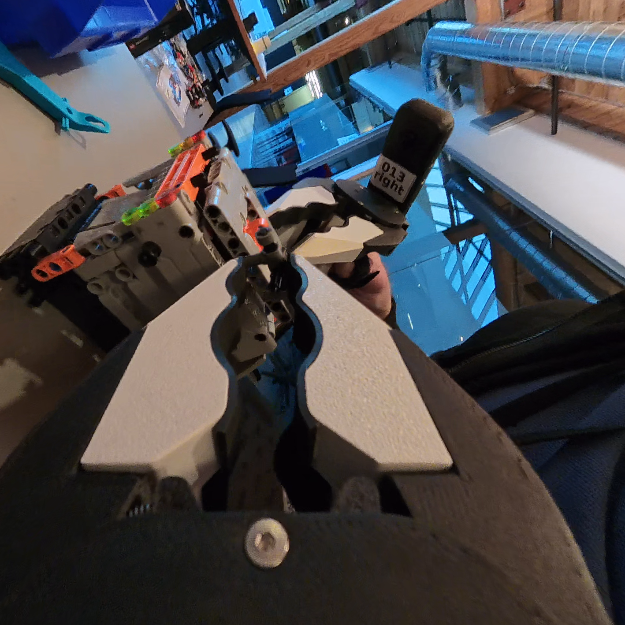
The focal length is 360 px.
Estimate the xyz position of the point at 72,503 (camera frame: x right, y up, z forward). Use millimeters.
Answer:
(-39, -31, 54)

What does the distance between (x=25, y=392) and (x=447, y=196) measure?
488.7 cm

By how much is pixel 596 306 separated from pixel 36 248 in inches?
16.33

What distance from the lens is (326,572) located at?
4.9 cm

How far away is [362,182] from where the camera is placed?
4.134 meters

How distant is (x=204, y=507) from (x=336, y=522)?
210mm

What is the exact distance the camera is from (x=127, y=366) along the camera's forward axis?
0.079 metres

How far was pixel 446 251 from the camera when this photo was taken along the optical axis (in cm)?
351.0

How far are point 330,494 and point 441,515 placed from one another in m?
0.291

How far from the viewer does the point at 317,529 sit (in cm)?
5.2

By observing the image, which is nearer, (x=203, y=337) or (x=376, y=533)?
(x=376, y=533)

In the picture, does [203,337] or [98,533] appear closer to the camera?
[98,533]

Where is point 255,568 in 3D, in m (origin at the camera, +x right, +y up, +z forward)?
(-0.008, -0.034, 0.048)

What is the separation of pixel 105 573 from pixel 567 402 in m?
0.364

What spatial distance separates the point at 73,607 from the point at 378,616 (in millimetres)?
37

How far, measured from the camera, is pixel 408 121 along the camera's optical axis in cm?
28.8

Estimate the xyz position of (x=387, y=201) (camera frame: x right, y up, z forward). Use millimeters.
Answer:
(67, 105, 340)

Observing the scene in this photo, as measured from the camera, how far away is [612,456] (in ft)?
0.905

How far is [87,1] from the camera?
0.167 meters

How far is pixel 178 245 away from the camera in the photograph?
0.429ft
